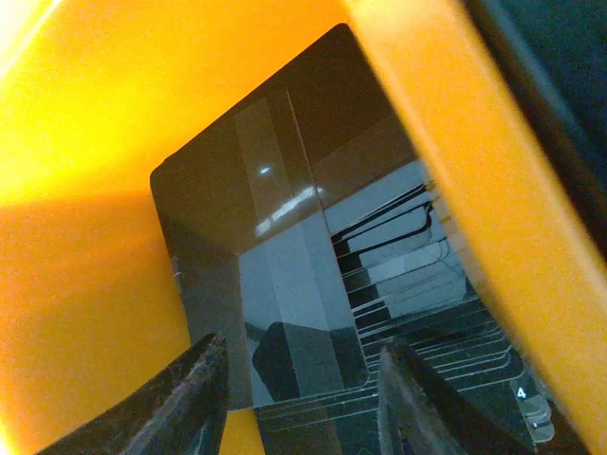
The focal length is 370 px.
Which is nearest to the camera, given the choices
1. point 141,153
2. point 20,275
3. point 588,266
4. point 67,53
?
point 588,266

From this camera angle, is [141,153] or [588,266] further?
[141,153]

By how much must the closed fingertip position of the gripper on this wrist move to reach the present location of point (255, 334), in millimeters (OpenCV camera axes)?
(-16, 1, 19)

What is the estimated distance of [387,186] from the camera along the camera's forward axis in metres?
0.098

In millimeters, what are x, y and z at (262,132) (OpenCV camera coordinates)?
(-12, -28, 111)

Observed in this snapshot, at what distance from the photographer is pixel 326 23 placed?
98 mm

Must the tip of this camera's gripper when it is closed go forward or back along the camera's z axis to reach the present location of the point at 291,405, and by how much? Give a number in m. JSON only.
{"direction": "forward", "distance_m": 0.028}

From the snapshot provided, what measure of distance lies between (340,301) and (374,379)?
2.7 cm

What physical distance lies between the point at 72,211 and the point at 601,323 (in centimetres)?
12.5

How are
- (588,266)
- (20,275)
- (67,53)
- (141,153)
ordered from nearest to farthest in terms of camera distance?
(588,266) < (67,53) < (20,275) < (141,153)

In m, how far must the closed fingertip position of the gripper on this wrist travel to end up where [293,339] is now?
0.016

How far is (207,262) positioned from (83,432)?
0.236ft

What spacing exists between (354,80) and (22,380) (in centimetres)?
11.1

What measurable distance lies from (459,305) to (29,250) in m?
0.116

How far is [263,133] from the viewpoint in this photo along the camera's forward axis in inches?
4.35

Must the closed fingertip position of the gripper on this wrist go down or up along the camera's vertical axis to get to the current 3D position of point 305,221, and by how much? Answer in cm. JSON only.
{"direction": "up", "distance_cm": 3.4}

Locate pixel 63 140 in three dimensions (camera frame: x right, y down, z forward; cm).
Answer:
(-6.0, -2.1, 9.3)

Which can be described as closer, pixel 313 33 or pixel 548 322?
pixel 548 322

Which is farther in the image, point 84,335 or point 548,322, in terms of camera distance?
point 84,335

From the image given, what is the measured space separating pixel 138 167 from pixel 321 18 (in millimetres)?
73

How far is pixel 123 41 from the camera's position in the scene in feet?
0.249

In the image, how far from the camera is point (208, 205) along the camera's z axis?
0.120m

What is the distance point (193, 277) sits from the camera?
0.405ft

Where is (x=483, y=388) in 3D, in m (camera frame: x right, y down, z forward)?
(0.049, 0.044, 0.100)

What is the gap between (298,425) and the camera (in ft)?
0.407

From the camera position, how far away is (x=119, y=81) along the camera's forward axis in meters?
0.085

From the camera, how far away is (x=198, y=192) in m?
0.121
